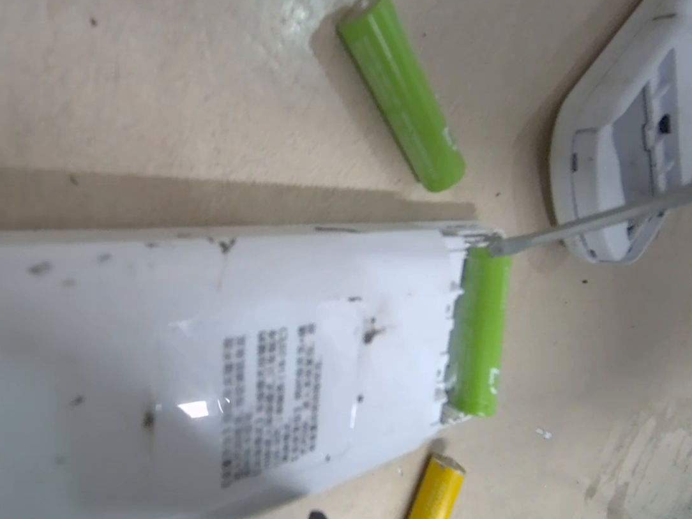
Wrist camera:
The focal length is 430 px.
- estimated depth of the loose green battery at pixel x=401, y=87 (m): 0.095
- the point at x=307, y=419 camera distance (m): 0.077
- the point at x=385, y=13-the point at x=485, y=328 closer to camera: point at x=385, y=13
